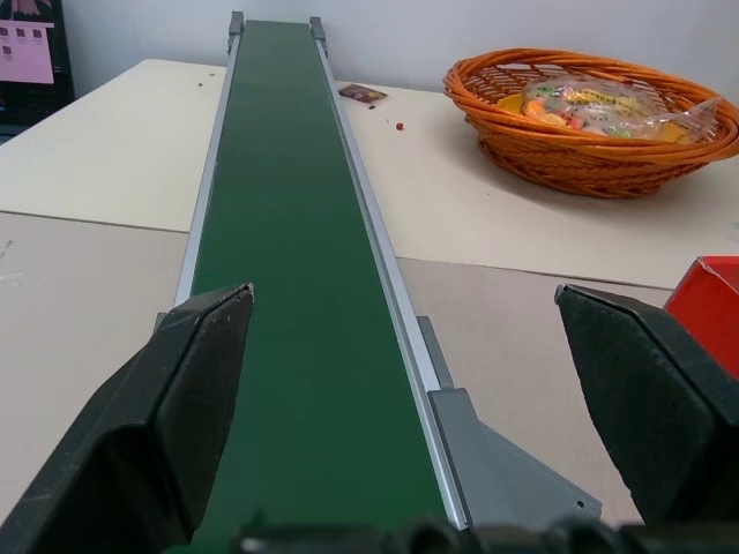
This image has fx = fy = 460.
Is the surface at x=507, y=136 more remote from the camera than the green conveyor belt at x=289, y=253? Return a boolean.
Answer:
True
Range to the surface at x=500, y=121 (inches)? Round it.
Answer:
15
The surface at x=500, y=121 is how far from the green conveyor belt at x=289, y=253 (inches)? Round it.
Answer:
10
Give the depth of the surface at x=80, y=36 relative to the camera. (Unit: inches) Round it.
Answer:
24
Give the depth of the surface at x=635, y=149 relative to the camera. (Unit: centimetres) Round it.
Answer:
34
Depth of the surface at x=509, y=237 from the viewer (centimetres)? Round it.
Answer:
35
